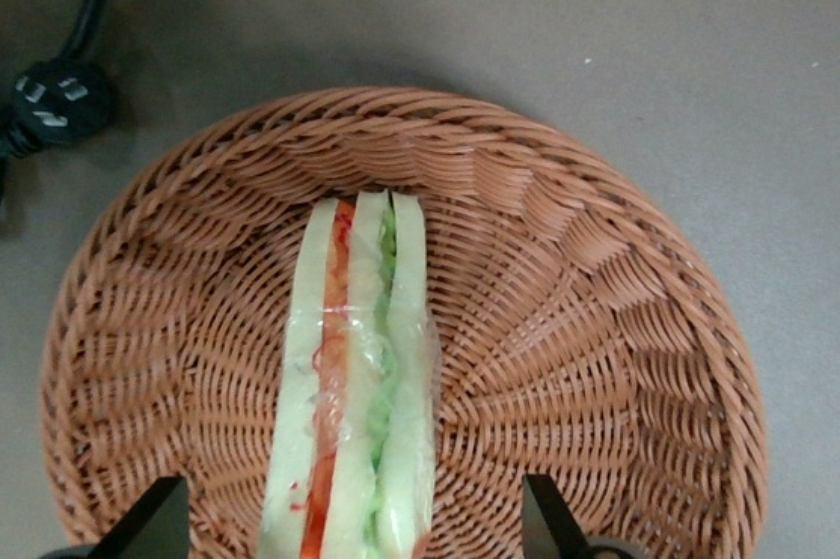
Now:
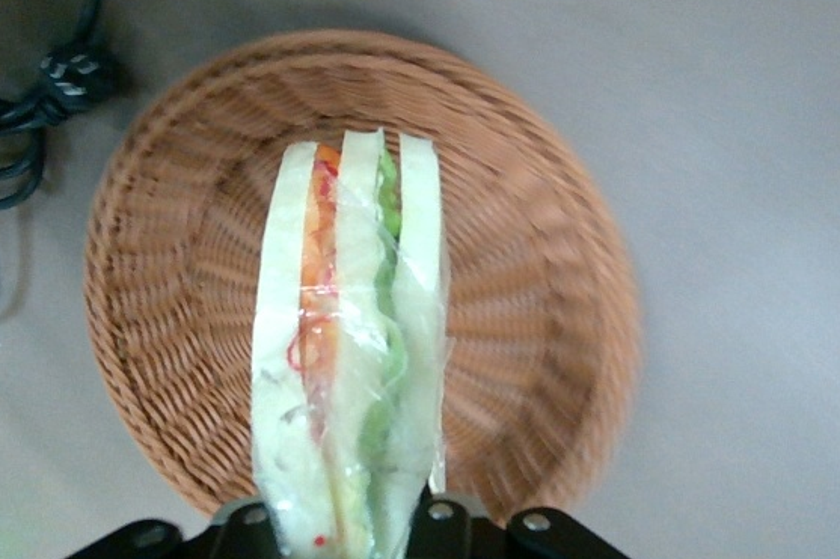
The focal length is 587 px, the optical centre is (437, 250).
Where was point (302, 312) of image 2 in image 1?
moved
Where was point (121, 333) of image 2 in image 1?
[84, 437]
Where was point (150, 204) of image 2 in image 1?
[142, 275]
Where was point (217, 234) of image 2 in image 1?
[221, 312]
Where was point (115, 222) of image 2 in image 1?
[95, 298]
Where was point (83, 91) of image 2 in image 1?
[68, 121]
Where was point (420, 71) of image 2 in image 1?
[516, 151]
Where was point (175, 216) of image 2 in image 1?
[172, 289]
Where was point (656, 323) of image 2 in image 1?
hidden
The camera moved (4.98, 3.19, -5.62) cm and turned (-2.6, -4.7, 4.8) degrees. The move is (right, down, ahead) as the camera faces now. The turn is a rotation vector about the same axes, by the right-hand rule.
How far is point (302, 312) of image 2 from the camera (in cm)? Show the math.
In image 1: it moved, so can't triangulate
Depth by eye ~ 12.0 cm
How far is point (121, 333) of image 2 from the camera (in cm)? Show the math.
In image 1: (84, 437)
Lens distortion: small
Corrected for the turn = (84, 437) rotated by (2.6, 4.7, -4.8) degrees = (165, 426)
Disparity in y = 426 - 333 = 93 px
Pixels from centre = 426 - 250 = 176 px
Depth = (focal length * move down - pixels from centre * move ahead) / disparity = (587 * 3.19 - 176 * (-5.62)) / 93 = (1872.53 - (-989.12)) / 93 = 2861.65 / 93 = 30.8 cm
